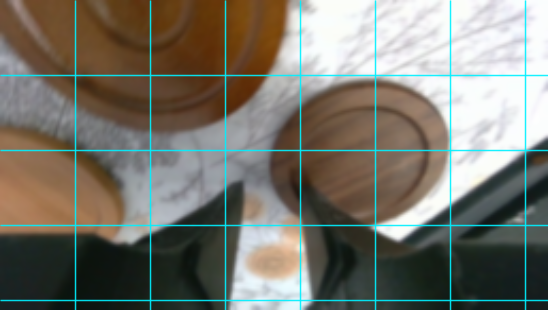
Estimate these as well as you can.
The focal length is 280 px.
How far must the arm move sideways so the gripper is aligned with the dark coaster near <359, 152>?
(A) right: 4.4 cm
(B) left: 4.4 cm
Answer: A
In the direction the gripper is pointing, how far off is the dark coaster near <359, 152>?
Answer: 1.0 cm.
